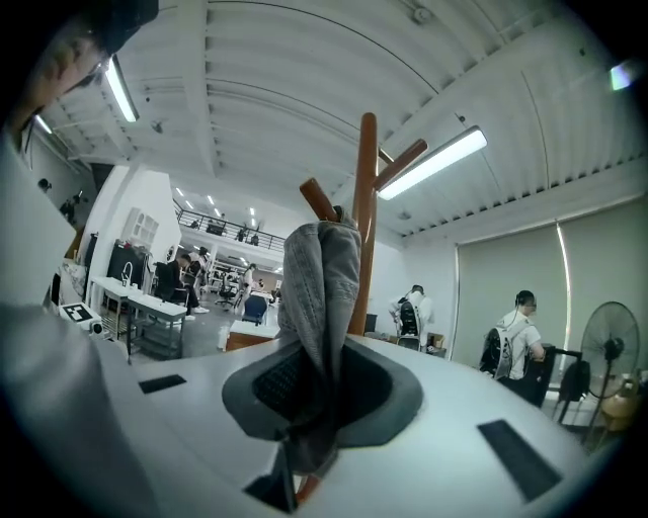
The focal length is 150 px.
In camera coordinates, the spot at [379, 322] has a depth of 332.2 cm.
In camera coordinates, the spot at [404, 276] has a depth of 313.1 cm.
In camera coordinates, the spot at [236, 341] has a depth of 152.1 cm.
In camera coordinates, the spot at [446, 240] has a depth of 243.9 cm.
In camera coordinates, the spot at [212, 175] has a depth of 186.4 cm.
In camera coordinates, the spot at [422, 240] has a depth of 289.4 cm.
